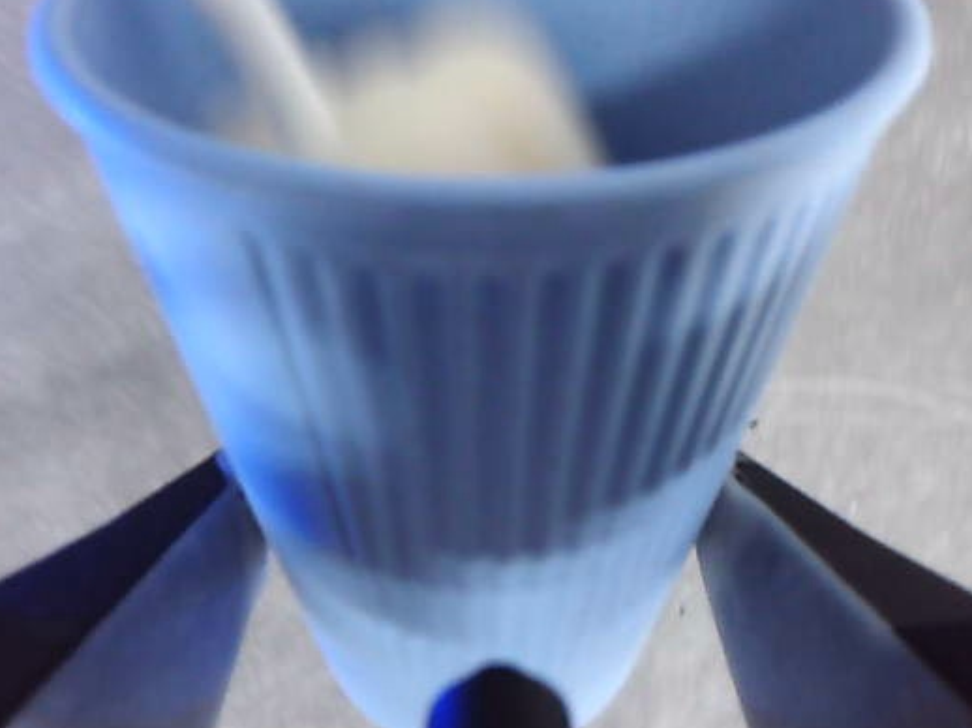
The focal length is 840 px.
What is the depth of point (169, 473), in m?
0.22
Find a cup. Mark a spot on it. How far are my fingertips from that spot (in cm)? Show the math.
Where the fingertips would meet: at (485, 451), depth ≈ 13.4 cm
Cup: at (492, 329), depth ≈ 6.5 cm
Ahead = object depth − fingertip depth = 6.5 − 13.4 = -6.9 cm
Right of the fingertips ≈ 0.1 cm
Down from the fingertips ≈ -2.3 cm
Distance = √(ahead² + right² + down²) = √((-6.9)² + 0.1² + (-2.3)²) = 7.3 cm
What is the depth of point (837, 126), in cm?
6.8
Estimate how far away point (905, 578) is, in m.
0.09
